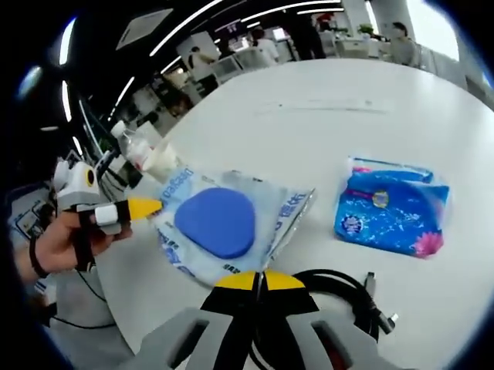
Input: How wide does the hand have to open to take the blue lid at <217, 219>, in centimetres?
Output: 6.6
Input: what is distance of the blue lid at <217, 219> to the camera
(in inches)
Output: 6.1
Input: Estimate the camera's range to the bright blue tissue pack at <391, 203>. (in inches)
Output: 4.9
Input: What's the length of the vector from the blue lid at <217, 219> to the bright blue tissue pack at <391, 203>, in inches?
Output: 7.1
